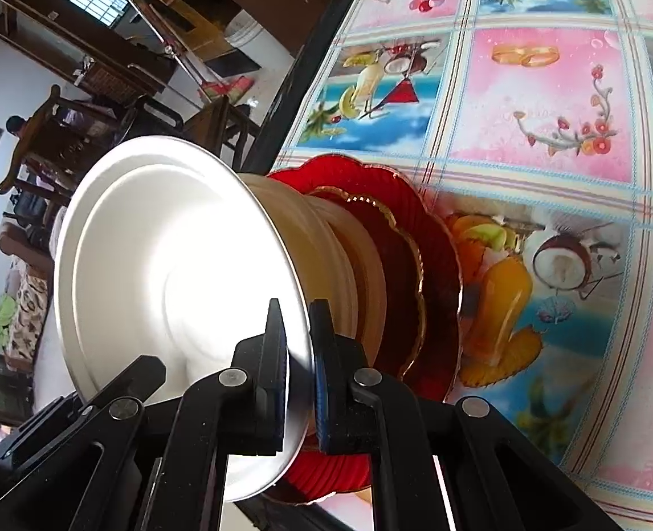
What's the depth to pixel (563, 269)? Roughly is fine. 15 centimetres
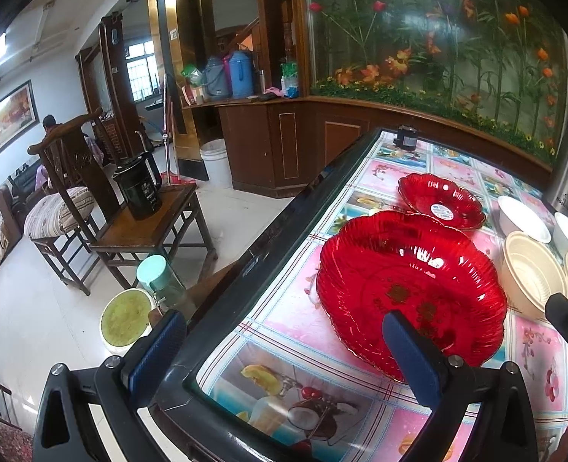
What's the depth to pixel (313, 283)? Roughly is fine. 24 centimetres
